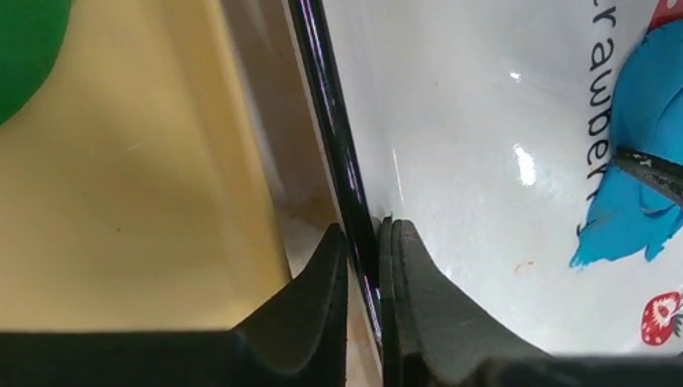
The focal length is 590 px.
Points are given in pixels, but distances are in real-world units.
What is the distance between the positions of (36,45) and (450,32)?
0.09 m

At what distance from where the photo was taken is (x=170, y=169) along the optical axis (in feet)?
0.40

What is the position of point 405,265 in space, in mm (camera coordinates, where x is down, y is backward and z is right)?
(14, -114, 12)

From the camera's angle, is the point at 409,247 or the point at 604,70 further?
the point at 604,70

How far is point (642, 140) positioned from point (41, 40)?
0.19 m

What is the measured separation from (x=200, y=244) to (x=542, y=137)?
10.5cm

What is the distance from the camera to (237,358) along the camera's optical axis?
0.04m

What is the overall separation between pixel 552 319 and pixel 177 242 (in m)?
0.16

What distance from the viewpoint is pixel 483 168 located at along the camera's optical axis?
0.17 metres

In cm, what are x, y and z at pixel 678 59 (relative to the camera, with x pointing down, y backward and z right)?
(-4.6, -19.3, 11.5)

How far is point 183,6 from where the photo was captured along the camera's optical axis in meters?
0.11

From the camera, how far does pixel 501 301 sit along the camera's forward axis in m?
0.21

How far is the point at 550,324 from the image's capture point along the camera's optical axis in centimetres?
23.1

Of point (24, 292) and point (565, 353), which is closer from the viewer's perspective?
point (565, 353)

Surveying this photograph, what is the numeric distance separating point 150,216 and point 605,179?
155mm

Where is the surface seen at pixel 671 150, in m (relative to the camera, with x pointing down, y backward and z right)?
(-0.016, -0.217, 0.125)

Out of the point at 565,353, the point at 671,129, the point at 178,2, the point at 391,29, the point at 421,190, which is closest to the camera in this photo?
the point at 565,353

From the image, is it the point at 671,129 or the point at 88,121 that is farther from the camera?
the point at 671,129

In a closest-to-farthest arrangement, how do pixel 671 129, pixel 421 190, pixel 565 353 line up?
pixel 565 353
pixel 421 190
pixel 671 129

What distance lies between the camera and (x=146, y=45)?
10.8cm

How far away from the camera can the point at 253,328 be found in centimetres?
8.4

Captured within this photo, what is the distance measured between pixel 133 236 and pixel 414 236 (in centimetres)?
6.0

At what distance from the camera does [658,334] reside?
0.29 metres
